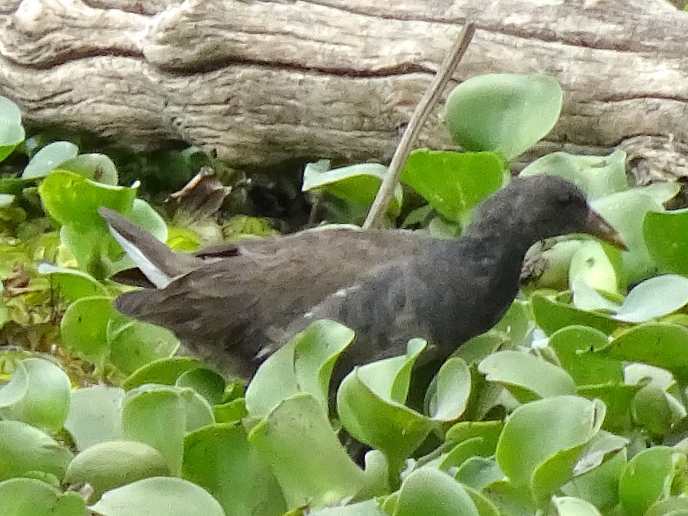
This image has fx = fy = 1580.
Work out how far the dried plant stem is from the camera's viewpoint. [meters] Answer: Approximately 1.032 m.
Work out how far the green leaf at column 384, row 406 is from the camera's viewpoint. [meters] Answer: Approximately 0.739 m.
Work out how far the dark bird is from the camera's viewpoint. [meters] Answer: Approximately 0.907 m.
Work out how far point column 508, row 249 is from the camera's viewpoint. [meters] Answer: Approximately 0.903 m.
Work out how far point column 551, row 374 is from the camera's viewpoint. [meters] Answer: Approximately 0.796 m.
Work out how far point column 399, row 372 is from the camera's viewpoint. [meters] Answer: Approximately 0.764 m.
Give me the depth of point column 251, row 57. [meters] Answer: Approximately 1.136 m.
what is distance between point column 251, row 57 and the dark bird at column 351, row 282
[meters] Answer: Approximately 0.288 m.
